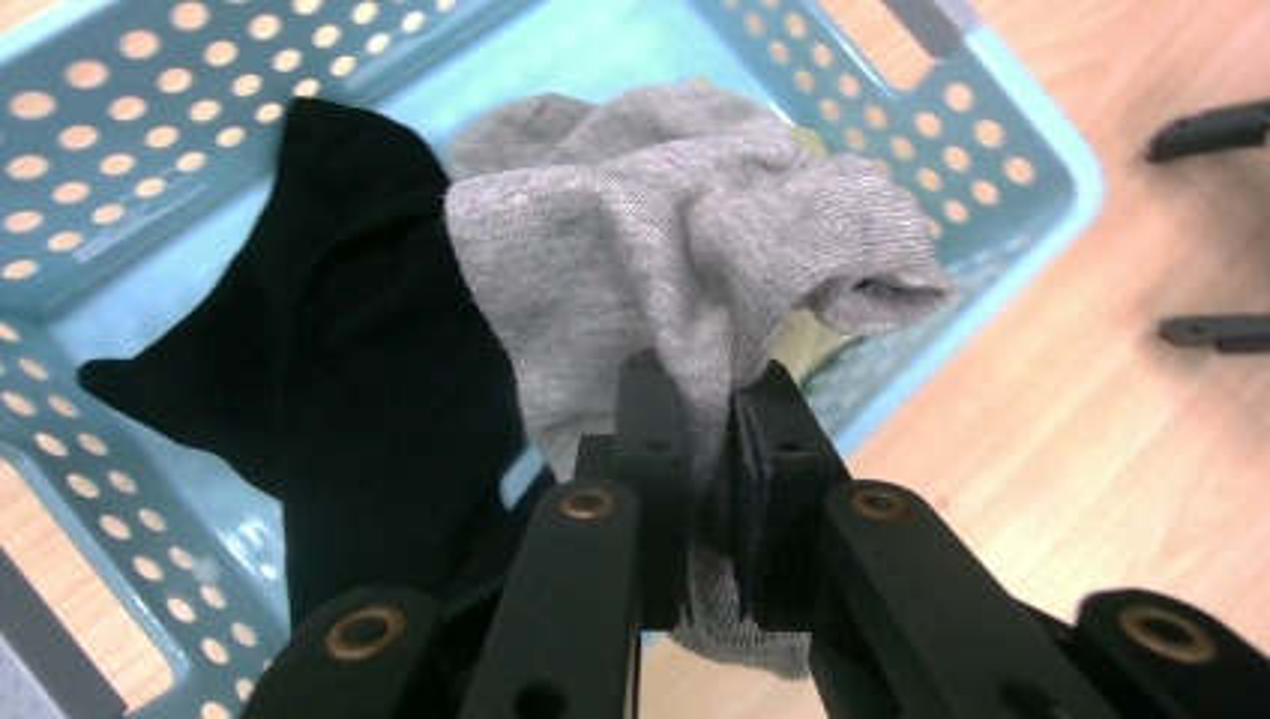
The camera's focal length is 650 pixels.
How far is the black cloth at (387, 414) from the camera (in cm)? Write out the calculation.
True size ≈ 12.8 cm
Endpoints: (241, 251), (489, 528)
Apparent size = sqrt((489 - 241)^2 + (528 - 251)^2) = 372 px
Distance from the camera = focal length * true size / apparent size = 650 * 12.8 / 372 = 22.4 cm
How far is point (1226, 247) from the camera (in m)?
0.293
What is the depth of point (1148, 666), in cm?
5.1
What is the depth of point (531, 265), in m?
0.103
